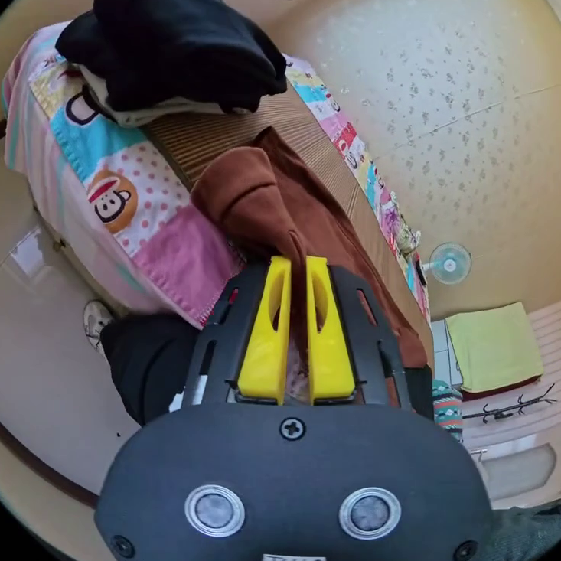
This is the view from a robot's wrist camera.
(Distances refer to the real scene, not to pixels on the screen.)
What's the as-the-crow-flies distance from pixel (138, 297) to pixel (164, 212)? 5.0 inches.
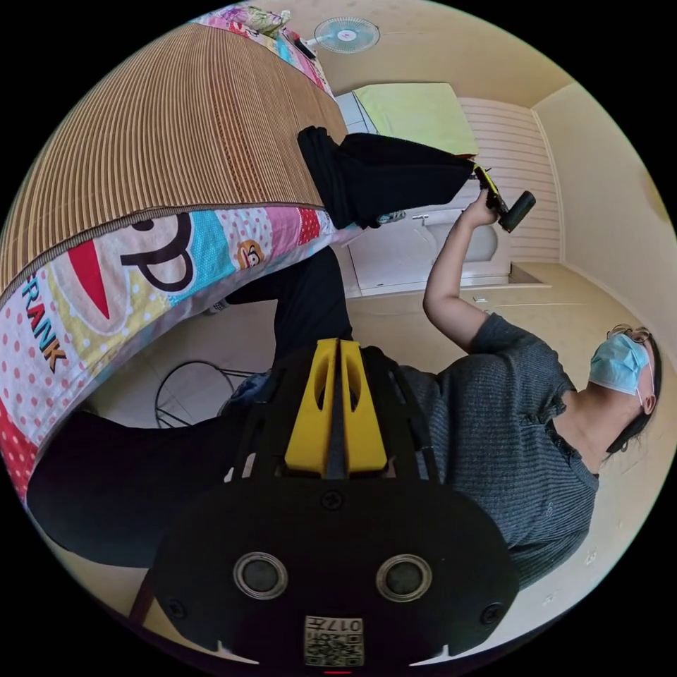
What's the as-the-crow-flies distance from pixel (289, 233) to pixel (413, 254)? 77.7 inches.
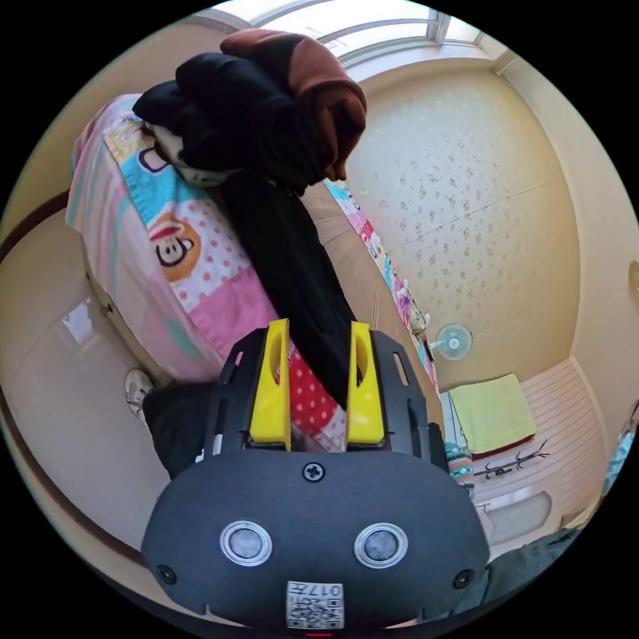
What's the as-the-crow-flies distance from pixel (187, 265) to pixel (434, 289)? 71.6 inches.
